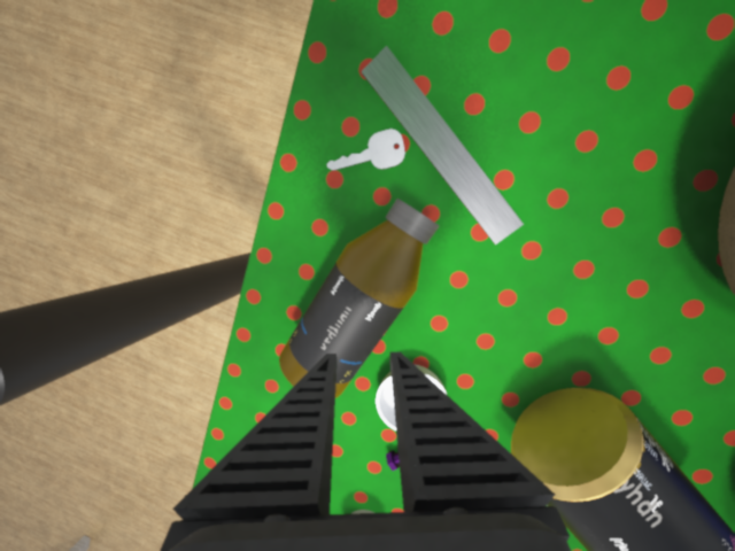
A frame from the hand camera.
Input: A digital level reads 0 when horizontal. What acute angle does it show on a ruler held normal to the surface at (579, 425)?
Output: 0 deg
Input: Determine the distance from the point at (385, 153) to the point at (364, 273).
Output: 3.4 inches
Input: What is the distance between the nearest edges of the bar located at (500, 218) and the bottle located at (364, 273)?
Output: 1.0 inches
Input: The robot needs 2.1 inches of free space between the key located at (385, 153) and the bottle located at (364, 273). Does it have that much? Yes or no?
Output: no
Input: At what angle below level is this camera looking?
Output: 75 deg
